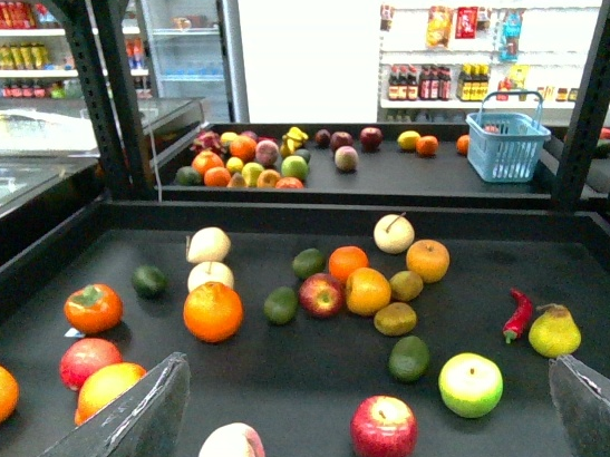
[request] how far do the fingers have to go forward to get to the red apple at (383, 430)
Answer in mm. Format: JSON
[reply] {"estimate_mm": 276}
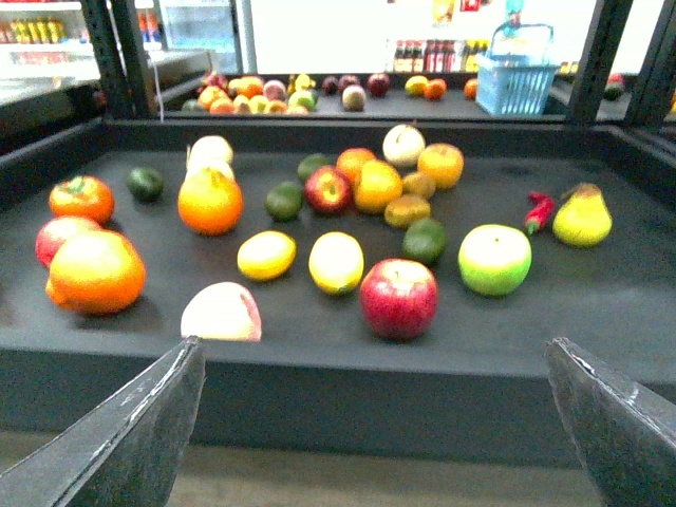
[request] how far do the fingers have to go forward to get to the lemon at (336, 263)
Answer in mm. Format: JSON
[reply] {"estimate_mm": 358}
